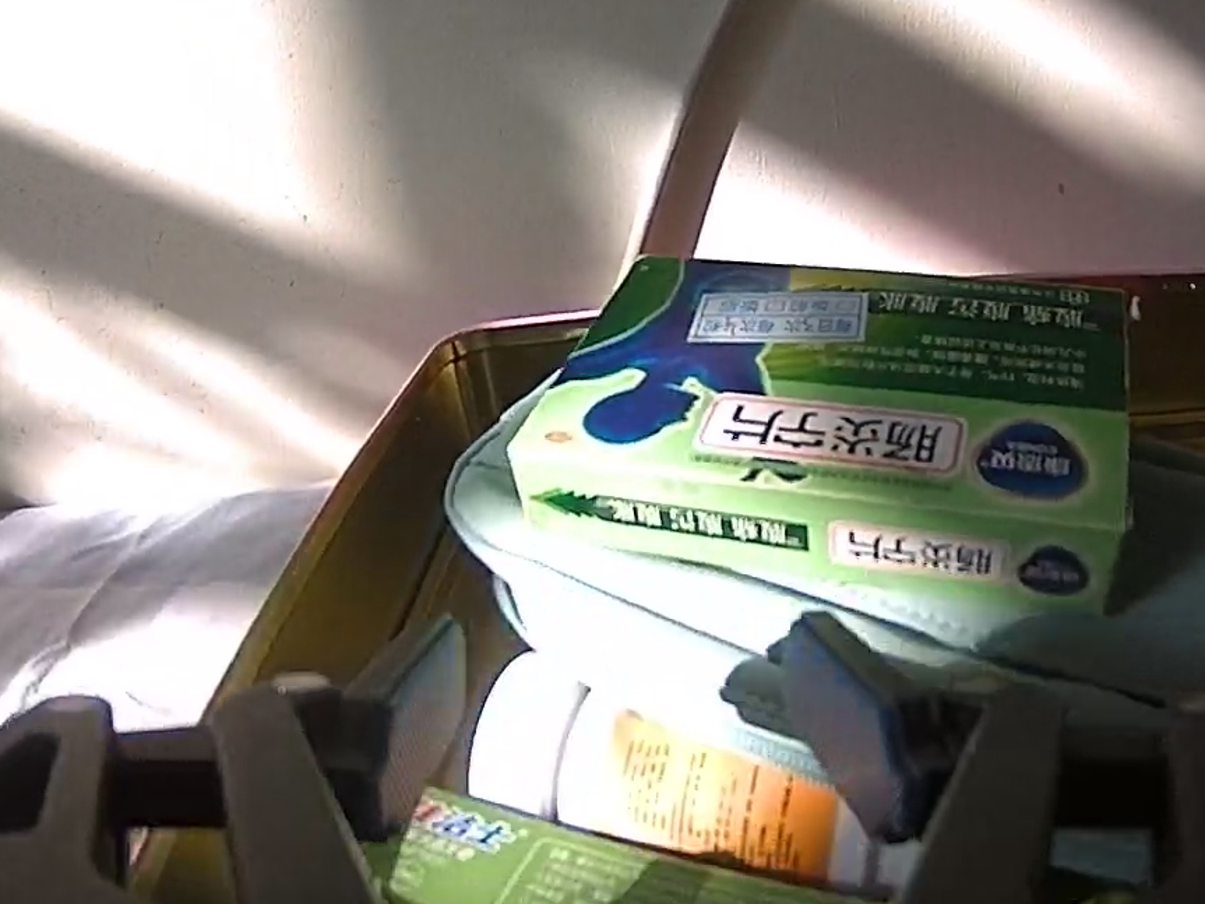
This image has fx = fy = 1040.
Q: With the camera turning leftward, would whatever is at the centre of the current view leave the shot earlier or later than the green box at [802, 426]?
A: Later
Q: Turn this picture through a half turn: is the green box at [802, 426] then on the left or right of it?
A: Left
